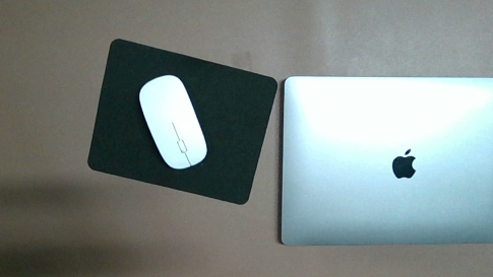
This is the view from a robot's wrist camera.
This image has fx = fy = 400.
How about the white mouse, does it exceed 9cm across? Answer in JSON. -> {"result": false}
How long is the white mouse (centimeters)? Answer in JSON. -> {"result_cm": 11.1}
distance from camera to the white mouse (centimeters)? Answer in JSON. -> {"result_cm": 46.2}
